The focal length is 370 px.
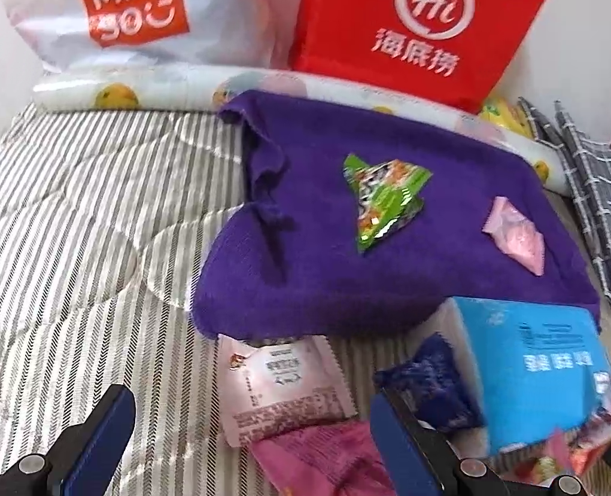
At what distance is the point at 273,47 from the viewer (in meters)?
0.358

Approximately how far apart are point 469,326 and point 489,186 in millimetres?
250

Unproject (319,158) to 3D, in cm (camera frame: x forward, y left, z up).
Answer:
(31.4, -1.4, 7.8)

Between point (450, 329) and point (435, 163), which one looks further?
point (435, 163)

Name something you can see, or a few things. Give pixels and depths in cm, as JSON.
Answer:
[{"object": "purple towel", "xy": [336, 276], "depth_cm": 24.1}, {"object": "pink-and-yellow snack bag", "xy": [342, 491], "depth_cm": 12.3}, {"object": "blue tissue pack", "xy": [539, 365], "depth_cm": 17.1}, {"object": "pale pink packet", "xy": [282, 389], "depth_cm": 16.4}, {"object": "green snack", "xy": [383, 198], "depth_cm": 24.6}, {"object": "dark blue snack", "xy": [431, 389], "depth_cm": 17.0}]

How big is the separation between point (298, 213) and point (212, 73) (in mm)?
153

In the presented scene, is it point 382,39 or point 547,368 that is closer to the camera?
point 547,368

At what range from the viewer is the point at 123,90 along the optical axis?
276mm

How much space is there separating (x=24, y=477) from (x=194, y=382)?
0.433 feet

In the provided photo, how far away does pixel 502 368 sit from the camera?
0.540 ft

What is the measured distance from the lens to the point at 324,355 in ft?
0.659

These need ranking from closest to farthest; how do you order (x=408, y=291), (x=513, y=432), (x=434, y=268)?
1. (x=513, y=432)
2. (x=408, y=291)
3. (x=434, y=268)

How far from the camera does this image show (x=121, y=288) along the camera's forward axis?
0.201 metres

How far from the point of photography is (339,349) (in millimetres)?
212

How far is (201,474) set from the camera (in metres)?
0.150

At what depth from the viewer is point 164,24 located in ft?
0.863

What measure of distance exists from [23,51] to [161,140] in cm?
32.6

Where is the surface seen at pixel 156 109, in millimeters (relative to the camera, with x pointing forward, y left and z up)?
(314, 136, 136)
